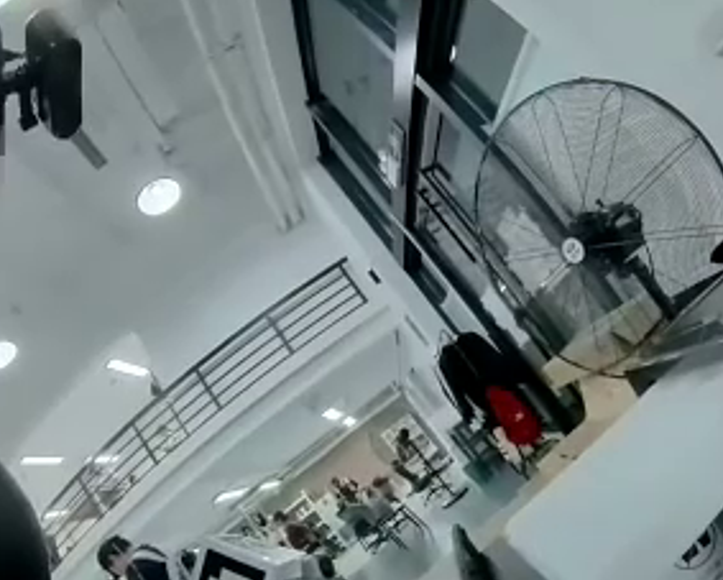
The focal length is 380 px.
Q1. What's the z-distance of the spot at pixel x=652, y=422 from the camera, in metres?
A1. I'd say 0.247 m.

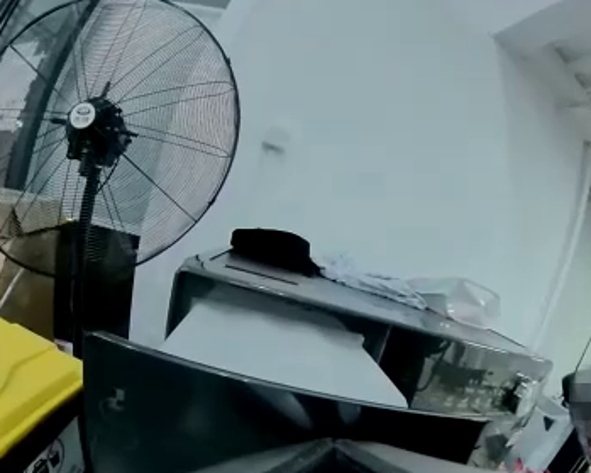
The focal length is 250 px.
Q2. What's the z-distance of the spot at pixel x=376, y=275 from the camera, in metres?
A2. I'd say 0.519 m.

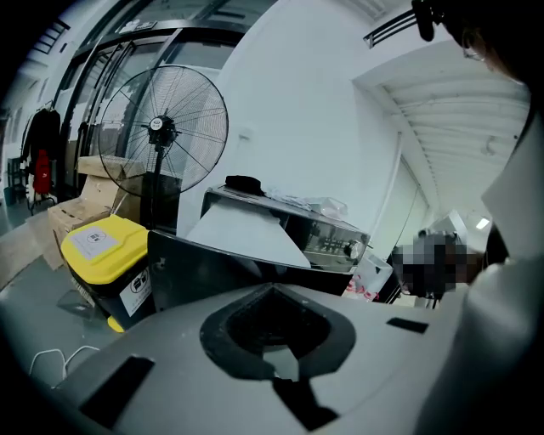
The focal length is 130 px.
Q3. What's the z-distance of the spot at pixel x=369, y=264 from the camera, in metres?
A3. I'd say 1.178 m.

